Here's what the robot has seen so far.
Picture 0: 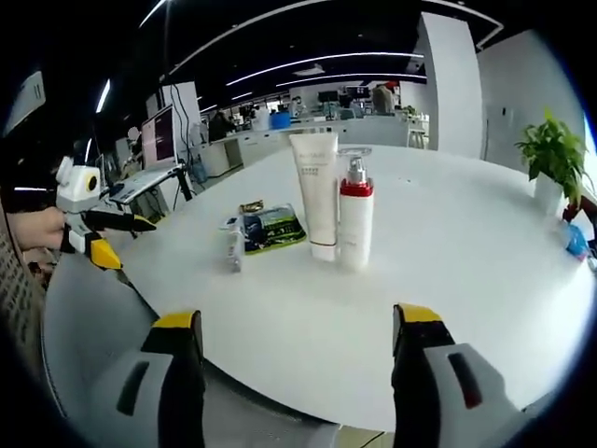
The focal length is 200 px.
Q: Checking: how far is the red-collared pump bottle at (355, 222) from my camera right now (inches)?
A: 9.0 in
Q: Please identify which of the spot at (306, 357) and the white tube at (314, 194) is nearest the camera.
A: the spot at (306, 357)
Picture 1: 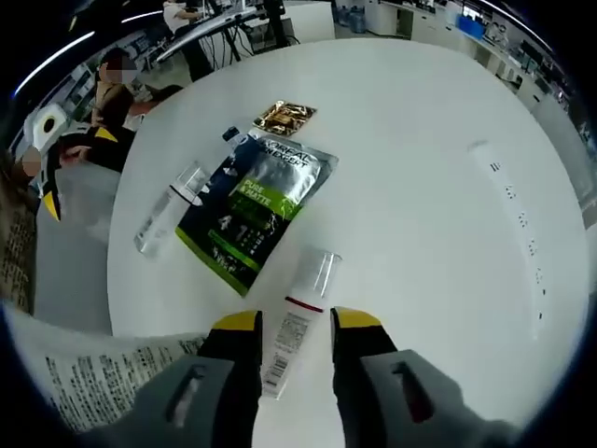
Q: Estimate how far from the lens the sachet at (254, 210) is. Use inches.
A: 7.1 in
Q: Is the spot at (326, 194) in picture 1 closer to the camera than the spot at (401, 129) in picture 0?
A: yes
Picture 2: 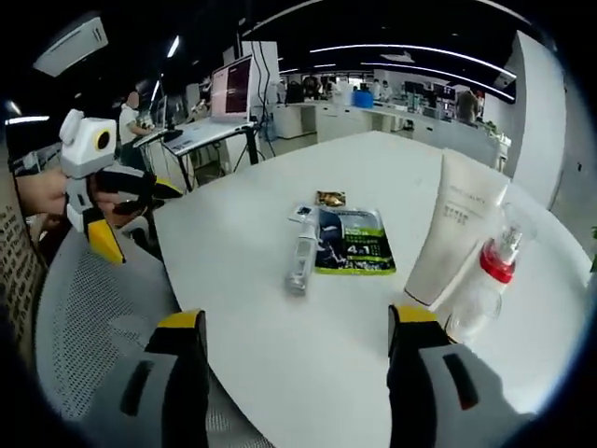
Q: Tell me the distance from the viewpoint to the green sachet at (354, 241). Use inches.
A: 11.8 in
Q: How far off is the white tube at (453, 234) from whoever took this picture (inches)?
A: 4.9 in
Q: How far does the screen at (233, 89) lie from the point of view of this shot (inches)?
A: 21.0 in
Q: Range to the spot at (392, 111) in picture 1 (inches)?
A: 8.2 in
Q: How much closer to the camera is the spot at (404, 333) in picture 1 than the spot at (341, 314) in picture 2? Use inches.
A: 3.4 in
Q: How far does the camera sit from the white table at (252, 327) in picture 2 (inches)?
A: 7.9 in
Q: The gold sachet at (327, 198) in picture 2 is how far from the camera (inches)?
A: 16.1 in
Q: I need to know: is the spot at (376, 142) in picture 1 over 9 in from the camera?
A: no
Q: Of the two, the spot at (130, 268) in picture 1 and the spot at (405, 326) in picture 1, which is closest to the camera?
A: the spot at (405, 326) in picture 1
